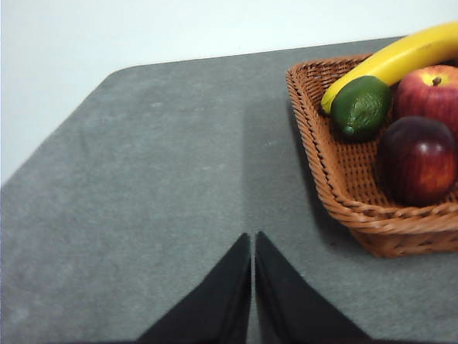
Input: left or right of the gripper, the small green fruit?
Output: right
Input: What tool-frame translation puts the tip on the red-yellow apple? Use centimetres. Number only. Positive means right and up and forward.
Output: (15.7, 1.4, 20.1)
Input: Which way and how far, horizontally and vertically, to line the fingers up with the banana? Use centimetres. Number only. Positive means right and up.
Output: (17.9, 4.8)
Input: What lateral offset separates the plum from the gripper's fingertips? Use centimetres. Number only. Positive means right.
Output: 11.8
